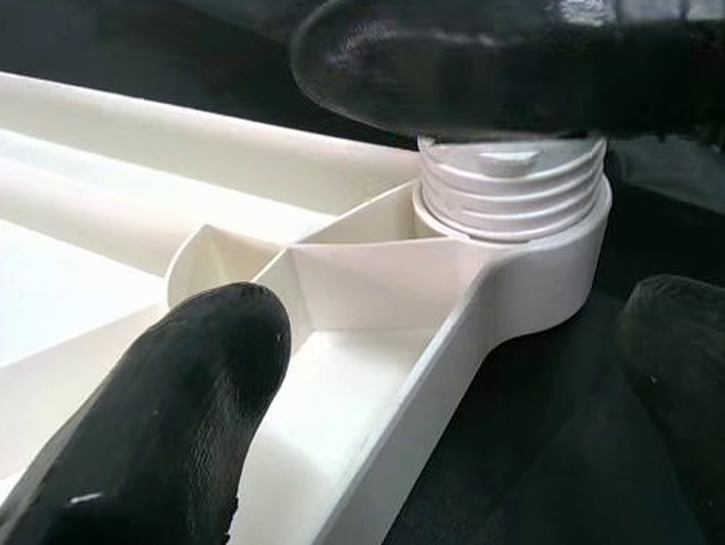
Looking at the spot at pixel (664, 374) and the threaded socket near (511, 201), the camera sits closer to the spot at pixel (664, 374).
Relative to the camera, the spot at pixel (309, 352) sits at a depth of 17.4 cm.
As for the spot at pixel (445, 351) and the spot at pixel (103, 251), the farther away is the spot at pixel (103, 251).
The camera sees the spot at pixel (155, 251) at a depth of 20.1 cm.
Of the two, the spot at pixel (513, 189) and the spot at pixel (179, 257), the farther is the spot at pixel (179, 257).
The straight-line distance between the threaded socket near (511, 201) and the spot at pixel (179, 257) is 8.5 cm.
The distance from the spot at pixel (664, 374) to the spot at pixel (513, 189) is 6.3 cm.
